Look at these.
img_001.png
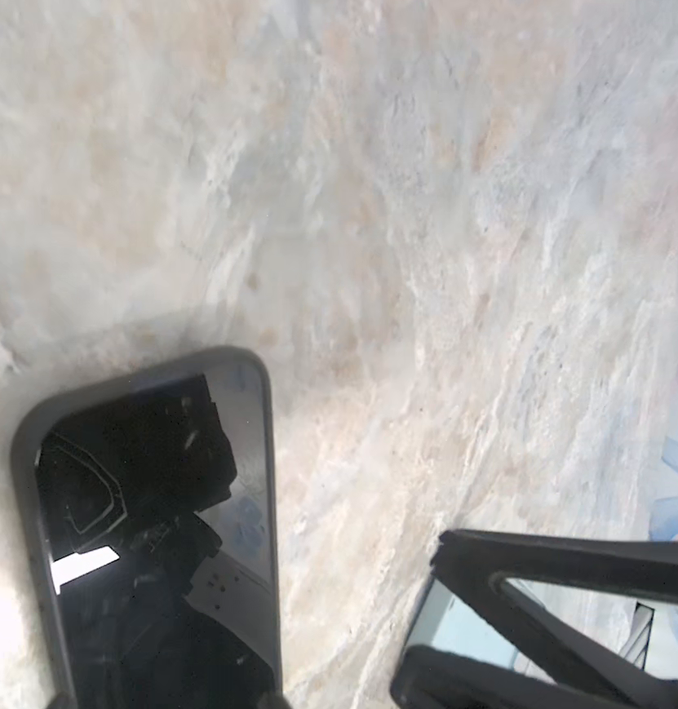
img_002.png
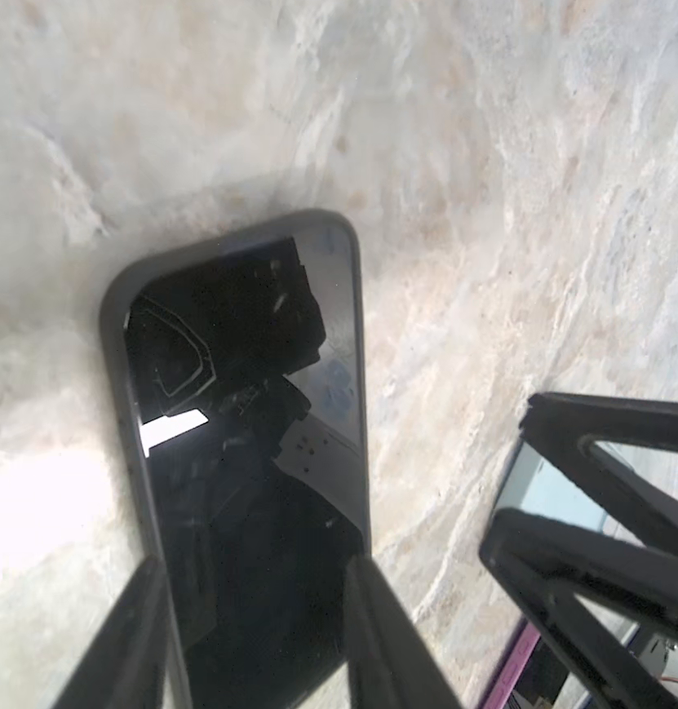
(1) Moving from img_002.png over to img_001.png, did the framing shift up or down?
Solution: Up
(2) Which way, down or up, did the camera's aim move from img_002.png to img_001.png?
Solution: Up
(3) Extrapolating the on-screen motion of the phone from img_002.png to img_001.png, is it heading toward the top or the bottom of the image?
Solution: The bottom
